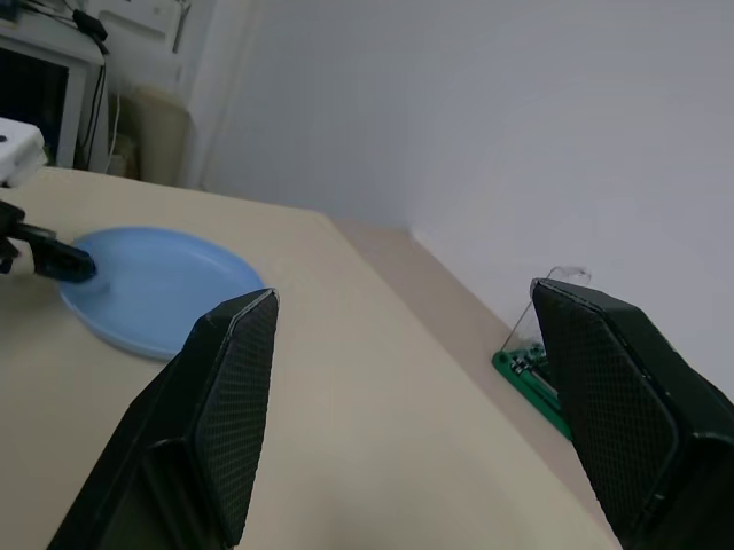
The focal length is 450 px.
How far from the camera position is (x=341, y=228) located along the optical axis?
2.529ft

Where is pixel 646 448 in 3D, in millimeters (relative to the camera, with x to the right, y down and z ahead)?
(40, 24, 63)

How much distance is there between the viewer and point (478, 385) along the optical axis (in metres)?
0.532

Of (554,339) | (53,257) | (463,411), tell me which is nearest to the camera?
(554,339)

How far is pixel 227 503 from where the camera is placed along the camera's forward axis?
6.8cm

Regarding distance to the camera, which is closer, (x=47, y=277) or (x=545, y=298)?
(x=545, y=298)

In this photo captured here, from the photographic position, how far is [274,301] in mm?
99

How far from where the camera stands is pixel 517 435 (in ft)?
1.574

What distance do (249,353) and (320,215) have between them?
2.321 ft

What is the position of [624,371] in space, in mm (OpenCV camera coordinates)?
(39, 15, 67)

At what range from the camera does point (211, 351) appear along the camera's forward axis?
0.070 m

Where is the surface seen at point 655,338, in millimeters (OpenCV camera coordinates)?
(45, 10, 69)

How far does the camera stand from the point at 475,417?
475 mm

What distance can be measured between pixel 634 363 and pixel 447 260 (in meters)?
0.751

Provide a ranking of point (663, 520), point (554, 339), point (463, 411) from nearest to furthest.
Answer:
point (663, 520) < point (554, 339) < point (463, 411)

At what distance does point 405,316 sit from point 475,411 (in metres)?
0.160

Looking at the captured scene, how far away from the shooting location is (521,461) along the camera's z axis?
1.462ft

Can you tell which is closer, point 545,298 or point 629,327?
point 629,327

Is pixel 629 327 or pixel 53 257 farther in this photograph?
pixel 53 257

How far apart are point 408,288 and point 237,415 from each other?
2.011ft

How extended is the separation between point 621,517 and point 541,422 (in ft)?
1.649

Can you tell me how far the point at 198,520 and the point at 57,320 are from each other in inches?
13.85

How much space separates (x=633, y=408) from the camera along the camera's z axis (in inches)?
2.57
